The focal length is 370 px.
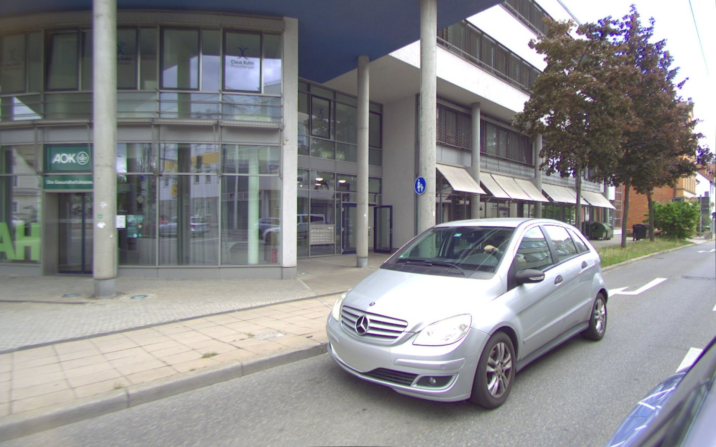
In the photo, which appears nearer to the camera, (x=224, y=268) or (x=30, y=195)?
(x=224, y=268)

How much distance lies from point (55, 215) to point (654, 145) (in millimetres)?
26995

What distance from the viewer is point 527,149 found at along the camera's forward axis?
22.4 metres

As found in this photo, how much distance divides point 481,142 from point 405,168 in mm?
3998

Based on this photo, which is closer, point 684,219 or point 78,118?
point 78,118

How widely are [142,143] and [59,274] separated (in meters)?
4.20

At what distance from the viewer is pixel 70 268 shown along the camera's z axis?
37.1 ft

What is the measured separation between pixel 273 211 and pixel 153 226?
3.37 meters

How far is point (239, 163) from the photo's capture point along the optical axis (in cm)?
1174

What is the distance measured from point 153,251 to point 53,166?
3.48 m

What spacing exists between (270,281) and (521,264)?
685 centimetres

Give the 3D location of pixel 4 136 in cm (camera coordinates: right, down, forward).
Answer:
(-977, -222, 1037)

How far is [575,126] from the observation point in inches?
565

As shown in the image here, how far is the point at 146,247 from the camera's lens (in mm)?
10493

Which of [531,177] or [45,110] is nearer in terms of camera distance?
[45,110]

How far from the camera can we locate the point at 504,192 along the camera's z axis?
1835 centimetres

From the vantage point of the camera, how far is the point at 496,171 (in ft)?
64.8

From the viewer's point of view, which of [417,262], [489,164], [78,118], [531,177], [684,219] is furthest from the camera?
[684,219]

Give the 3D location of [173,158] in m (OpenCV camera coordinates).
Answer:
(-5.13, -1.67, 10.60)

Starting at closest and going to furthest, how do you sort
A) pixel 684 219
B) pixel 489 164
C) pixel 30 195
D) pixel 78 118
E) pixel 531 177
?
pixel 78 118 < pixel 30 195 < pixel 489 164 < pixel 531 177 < pixel 684 219

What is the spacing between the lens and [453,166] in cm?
1683

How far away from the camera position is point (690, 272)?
36.9ft

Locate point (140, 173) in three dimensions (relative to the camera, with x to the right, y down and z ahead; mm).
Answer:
(-5677, -1188, 9889)
